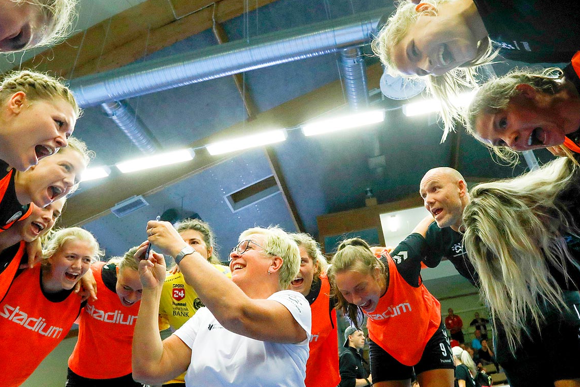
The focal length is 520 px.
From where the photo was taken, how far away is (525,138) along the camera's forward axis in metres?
1.80

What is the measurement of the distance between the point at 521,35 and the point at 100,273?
2803 mm

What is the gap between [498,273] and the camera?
2.09m

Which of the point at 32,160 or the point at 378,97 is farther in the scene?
the point at 378,97

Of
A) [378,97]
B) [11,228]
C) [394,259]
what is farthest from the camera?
[378,97]

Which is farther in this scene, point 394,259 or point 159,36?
point 159,36

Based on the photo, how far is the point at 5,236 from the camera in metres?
2.70

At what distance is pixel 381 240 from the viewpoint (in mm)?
11628

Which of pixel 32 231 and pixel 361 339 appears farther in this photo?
pixel 361 339

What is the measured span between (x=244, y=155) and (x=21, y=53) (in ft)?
13.0

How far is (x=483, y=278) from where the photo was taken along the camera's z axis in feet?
6.96

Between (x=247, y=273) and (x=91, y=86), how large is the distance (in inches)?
235

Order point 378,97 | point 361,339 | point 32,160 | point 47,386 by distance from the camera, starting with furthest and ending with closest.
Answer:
point 47,386 > point 378,97 > point 361,339 > point 32,160

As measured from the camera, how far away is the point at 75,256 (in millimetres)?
2995

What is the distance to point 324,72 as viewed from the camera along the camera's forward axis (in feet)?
29.6

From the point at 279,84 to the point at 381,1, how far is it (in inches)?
84.1

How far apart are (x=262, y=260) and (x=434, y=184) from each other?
148cm

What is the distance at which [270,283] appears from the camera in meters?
2.05

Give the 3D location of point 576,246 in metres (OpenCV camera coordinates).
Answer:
(1.12, 0.21, 1.99)

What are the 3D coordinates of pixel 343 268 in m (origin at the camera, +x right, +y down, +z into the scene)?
(0.31, 0.43, 3.02)

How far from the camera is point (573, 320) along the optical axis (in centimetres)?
234

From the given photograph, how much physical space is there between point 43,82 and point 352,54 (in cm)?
546

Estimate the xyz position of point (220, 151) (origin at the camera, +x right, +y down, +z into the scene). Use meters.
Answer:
(-1.12, -0.70, 8.59)
